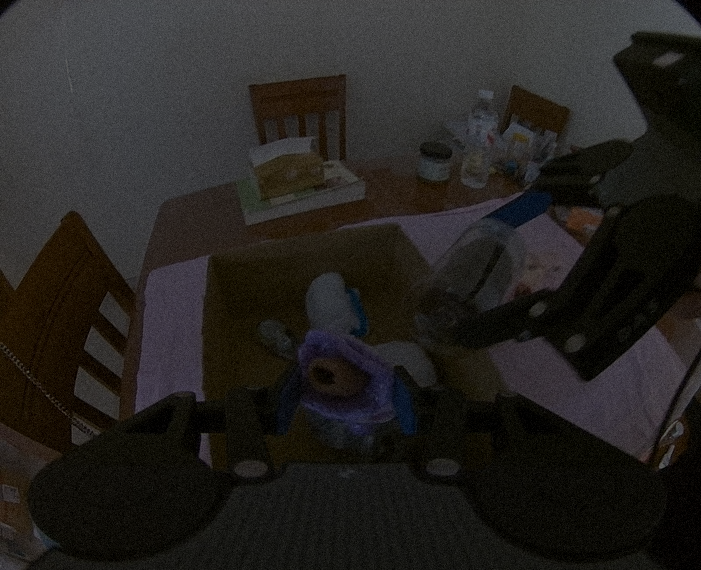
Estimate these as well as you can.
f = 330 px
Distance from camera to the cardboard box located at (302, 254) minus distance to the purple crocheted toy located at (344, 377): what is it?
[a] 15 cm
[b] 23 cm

b

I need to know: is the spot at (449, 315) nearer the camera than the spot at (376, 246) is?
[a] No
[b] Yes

b

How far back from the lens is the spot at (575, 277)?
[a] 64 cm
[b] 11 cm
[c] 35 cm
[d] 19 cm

b

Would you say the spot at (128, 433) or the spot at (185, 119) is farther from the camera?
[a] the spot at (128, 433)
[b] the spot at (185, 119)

b

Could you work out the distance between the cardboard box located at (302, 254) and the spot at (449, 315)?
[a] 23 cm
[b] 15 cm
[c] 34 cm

a

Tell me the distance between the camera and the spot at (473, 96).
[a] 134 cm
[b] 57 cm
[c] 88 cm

a

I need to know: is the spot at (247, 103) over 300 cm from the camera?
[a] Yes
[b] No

b

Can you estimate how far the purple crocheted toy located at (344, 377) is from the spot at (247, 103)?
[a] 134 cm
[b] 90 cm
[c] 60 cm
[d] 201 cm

a

